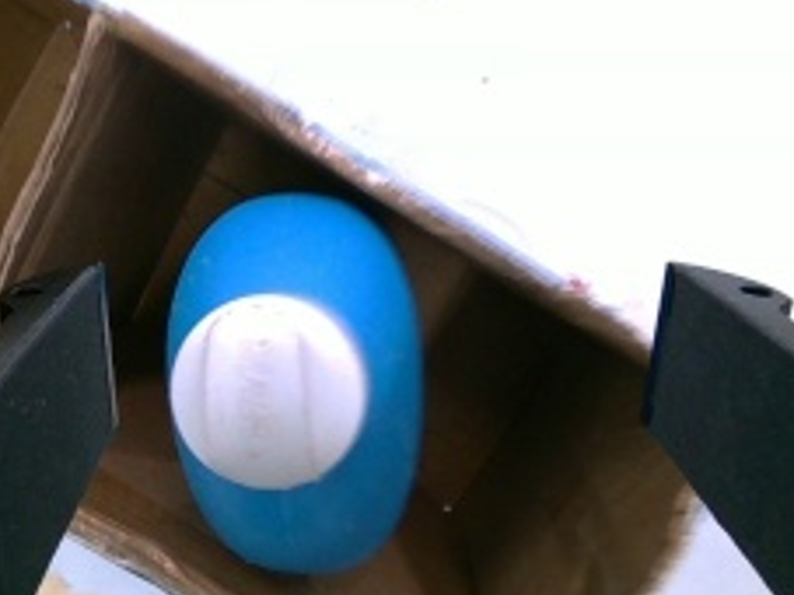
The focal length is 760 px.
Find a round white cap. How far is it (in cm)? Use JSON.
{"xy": [267, 390], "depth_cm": 12.1}
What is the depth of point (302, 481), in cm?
12.7
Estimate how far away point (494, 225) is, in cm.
30.6
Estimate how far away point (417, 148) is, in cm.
30.7
